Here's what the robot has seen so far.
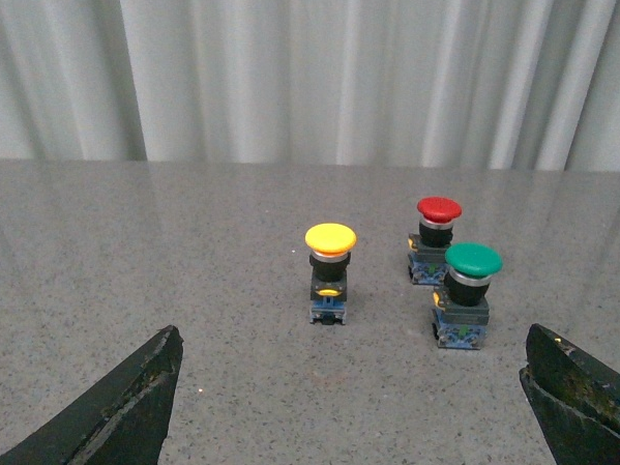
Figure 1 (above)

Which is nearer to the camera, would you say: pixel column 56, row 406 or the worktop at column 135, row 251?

Pixel column 56, row 406 is the nearer one.

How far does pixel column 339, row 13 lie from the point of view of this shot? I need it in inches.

23.3 inches, roughly.

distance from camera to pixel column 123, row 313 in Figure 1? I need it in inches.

Its depth is about 13.2 inches.

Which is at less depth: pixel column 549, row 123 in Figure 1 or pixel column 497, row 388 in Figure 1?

Going with pixel column 497, row 388 in Figure 1.

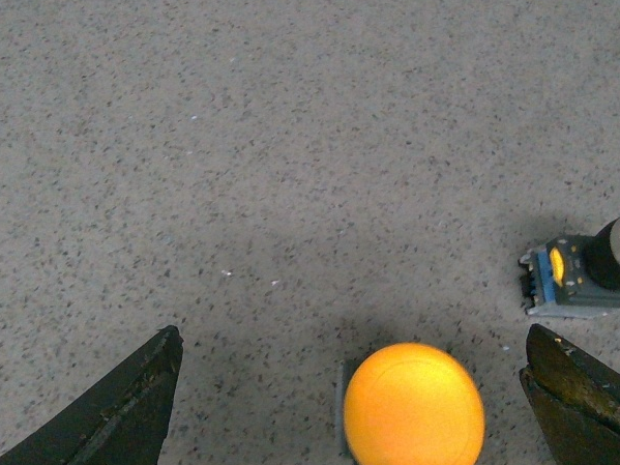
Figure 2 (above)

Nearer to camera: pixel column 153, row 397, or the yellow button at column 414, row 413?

Looks like pixel column 153, row 397.

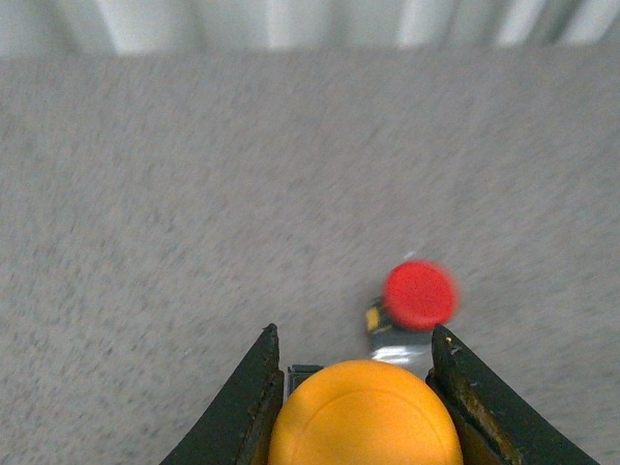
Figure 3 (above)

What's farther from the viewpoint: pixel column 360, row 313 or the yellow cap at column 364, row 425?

My answer is pixel column 360, row 313.

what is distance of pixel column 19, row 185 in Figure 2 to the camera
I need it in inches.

Maybe 8.0 inches.

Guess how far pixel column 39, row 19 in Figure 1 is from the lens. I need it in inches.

Looks like 23.3 inches.

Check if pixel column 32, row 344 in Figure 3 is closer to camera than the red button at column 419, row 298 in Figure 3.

nope

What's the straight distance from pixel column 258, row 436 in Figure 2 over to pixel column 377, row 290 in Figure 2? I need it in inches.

It comes to 3.2 inches.

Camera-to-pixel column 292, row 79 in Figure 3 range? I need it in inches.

It's about 16.3 inches away.

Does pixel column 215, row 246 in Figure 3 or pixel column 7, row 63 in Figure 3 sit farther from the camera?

Pixel column 7, row 63 in Figure 3 is deeper.

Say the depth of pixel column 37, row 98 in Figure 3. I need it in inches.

It's 15.4 inches away.

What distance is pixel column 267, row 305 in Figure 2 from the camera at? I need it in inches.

7.3 inches.

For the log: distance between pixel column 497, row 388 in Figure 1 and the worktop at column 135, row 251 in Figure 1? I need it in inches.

About 13.9 inches.

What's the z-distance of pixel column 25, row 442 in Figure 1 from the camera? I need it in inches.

Estimated at 2.5 inches.

